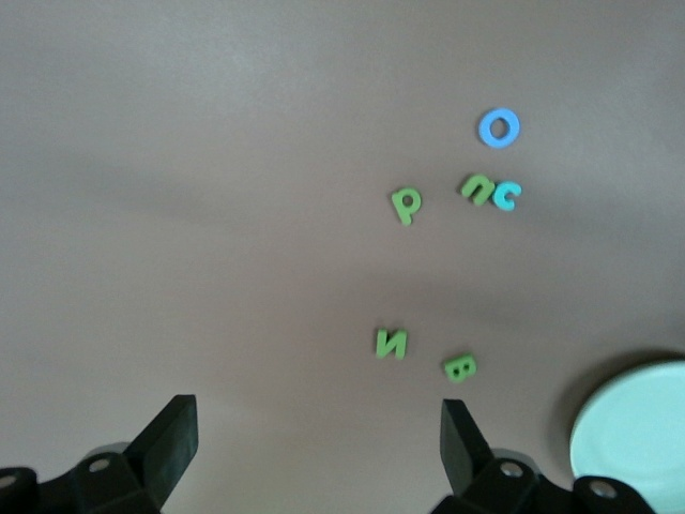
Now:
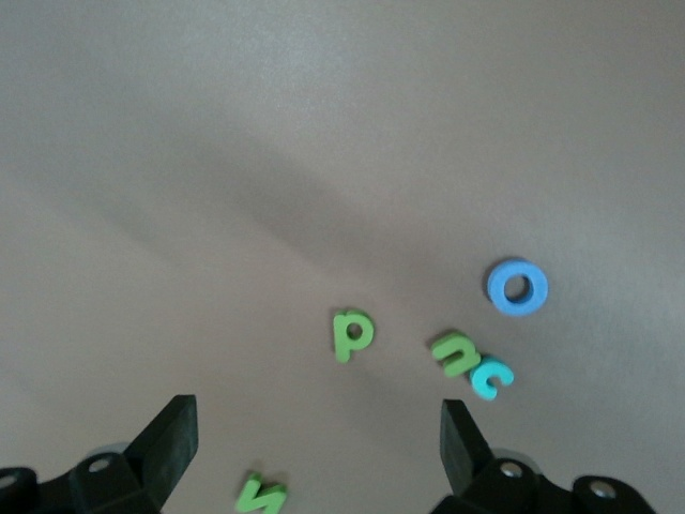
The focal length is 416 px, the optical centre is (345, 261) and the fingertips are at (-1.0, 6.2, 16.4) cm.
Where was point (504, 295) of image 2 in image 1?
[492, 135]
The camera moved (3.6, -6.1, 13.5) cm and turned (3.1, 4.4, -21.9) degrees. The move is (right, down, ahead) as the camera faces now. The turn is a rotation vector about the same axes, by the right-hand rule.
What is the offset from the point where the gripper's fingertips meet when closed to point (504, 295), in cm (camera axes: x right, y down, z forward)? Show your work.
Same point in image 1: (492, 135)
Lens distortion: small
Corrected for the turn = (492, 135) rotated by (-3.1, -4.4, 21.9) degrees = (487, 217)
Parallax in y = 217 - 295 = -78 px
Pixels from centre = 217 - 261 = -44 px
Depth = (focal length * move down - pixels from centre * move ahead) / parallax = (416 * (-6.1) - (-44) * 13.5) / (-78) = (-2537.6 - (-594)) / (-78) = -1943.6 / (-78) = 24.9 cm
Right of the camera = (x - centre x) * depth / focal length = (504 - 345) * 24.9 / 416 = 9.5 cm
Down from the camera = (y - centre y) * depth / focal length = (295 - 261) * 24.9 / 416 = 2.0 cm
From the fingertips = (right, down, depth) - fingertips = (9.5, 2.0, 24.9) - (-1.0, 6.2, 16.4) = (10.5, -4.2, 8.5) cm
Between the fingers? no
